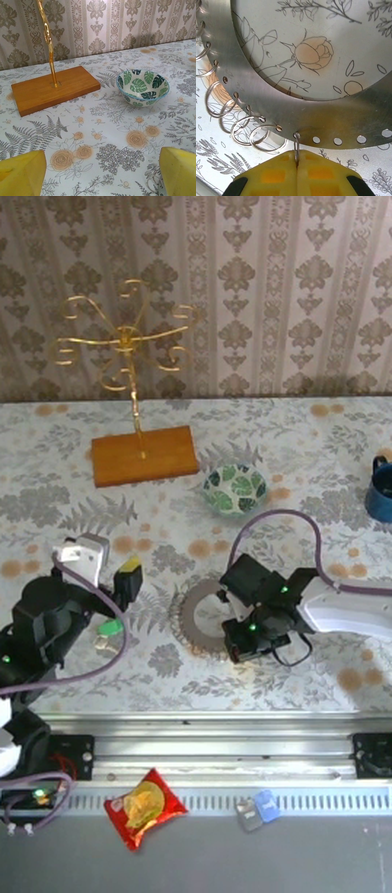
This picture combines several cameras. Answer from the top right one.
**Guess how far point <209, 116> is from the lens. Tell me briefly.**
Around 12.1 centimeters.

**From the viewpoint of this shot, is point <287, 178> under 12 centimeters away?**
Yes

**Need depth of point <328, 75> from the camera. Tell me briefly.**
It's 7.9 centimeters away.

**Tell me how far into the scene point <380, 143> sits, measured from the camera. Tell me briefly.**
Point <380, 143> sits about 7.7 centimeters away.

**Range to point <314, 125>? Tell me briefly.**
It's roughly 8.7 centimeters from the lens.

